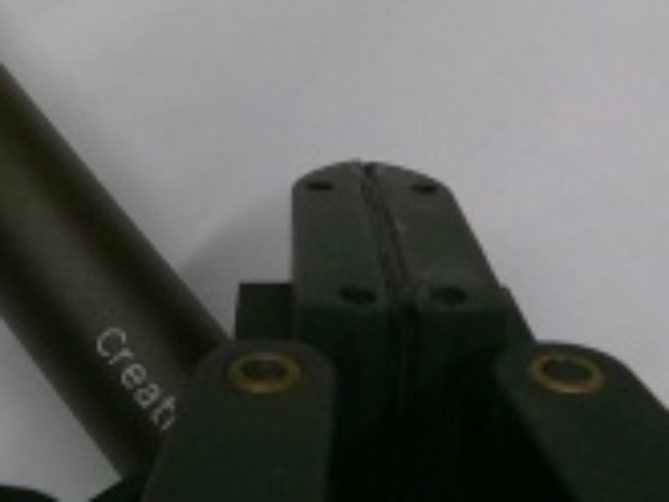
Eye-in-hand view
Query: How far into the scene is the spot at (553, 261), counting from the camera? Report lengths in cm.
Result: 11.6
Query: How far apart, point to point, are the spot at (553, 261) and the spot at (435, 54)? Report lengths in cm.
Result: 3.4
Query: Would you say the spot at (54, 459) sits under 4.3 centimetres away from the camera? Yes or no?
Result: no
Query: Straight-line distance, the spot at (642, 212) to the spot at (22, 443)? Report lengths in cm.
Result: 8.4
Query: Which is nearest the camera out of the spot at (2, 285) and the spot at (435, 54)?
Result: spot at (2, 285)
Query: For the spot at (22, 443) and the spot at (237, 95), which is farther from the camera?
Result: spot at (237, 95)
